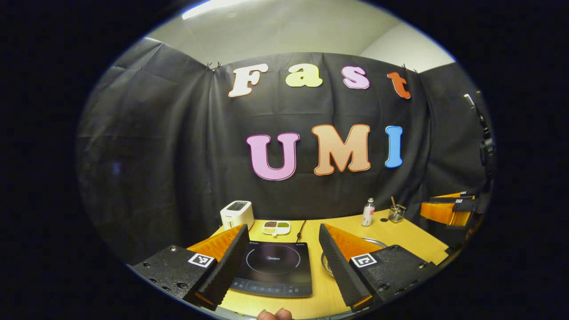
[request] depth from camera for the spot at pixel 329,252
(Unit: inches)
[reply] ~3.9 in.
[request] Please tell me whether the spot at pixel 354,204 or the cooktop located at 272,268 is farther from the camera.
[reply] The spot at pixel 354,204.
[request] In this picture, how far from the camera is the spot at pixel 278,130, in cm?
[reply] ~76.0 cm.
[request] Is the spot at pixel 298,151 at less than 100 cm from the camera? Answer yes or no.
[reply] Yes.
